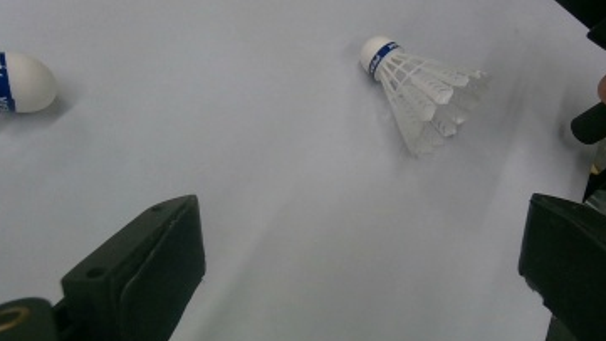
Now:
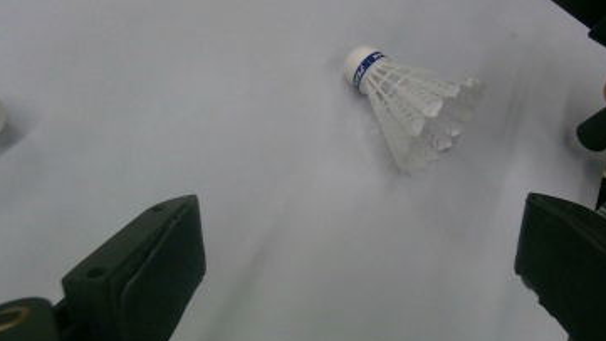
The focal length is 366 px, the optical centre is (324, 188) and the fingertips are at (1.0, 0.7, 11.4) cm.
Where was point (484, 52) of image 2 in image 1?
[489, 47]
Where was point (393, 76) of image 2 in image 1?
[407, 65]
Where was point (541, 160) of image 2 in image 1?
[537, 150]
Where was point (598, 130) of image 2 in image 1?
[590, 124]
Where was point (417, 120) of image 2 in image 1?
[429, 106]
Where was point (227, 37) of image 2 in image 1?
[251, 22]
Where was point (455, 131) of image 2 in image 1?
[460, 119]
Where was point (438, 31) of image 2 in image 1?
[447, 24]
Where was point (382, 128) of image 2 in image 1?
[395, 113]
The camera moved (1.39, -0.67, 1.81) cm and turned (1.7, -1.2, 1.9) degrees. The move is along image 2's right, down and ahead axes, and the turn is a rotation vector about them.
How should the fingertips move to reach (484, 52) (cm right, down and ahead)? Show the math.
In image 1: (489, 47)
Lens distortion: small
Corrected for the turn = (489, 47) rotated by (-1.7, 1.2, -1.9) degrees = (492, 53)
Disparity in x = 492 − 484 = 8 px, too small to triangulate
Estimated depth ≈ 28.3 cm
Right of the camera ≈ 12.5 cm
Down from the camera ≈ -10.6 cm
Offset = (right, down, depth) − fingertips = (12.5, -10.6, 28.3) − (1.0, 0.7, 11.4) = (11.5, -11.3, 16.9) cm
Between the fingers? no
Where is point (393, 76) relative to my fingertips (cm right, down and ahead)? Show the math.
In image 1: (407, 65)
Lens distortion: small
Corrected for the turn = (407, 65) rotated by (-1.7, 1.2, -1.9) degrees = (410, 74)
Disparity in x = 410 − 393 = 17 px
Pixels from centre = 410 − 324 = 86 px
Depth = (focal length × move right − pixels from centre × move ahead) ÷ disparity = (366 × 1.39 − 86 × 1.81) ÷ 17 = (508.74 − 155.66) ÷ 17 = 353.08 ÷ 17 = 20.8 cm
Right of the camera = (x − centre x) × depth ÷ focal length = (393 − 324) × 20.8 ÷ 366 = 3.9 cm
Down from the camera = (y − centre y) × depth ÷ focal length = (76 − 188) × 20.8 ÷ 366 = -6.4 cm
Offset = (right, down, depth) − fingertips = (3.9, -6.4, 20.8) − (1.0, 0.7, 11.4) = (2.9, -7.1, 9.4) cm
Between the fingers? no
